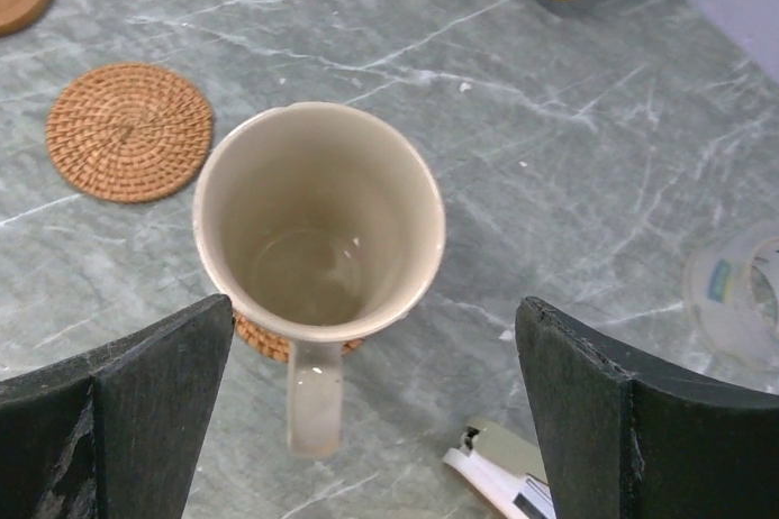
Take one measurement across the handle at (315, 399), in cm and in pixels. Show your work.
Real size ≈ 1.9 cm
Edge pixels: (288, 399), (341, 399)
Size in the image = 341 − 288 = 53 px
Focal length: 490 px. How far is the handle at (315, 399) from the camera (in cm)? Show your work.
Distance = focal length × real size ÷ size in the image = 490 × 1.9 ÷ 53 = 17.6 cm
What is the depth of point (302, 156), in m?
0.215
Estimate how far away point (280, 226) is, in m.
0.288
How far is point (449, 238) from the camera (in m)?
0.349
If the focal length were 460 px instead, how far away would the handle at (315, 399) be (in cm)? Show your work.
Distance = focal length × real size ÷ size in the image = 460 × 1.9 ÷ 53 = 16.5 cm
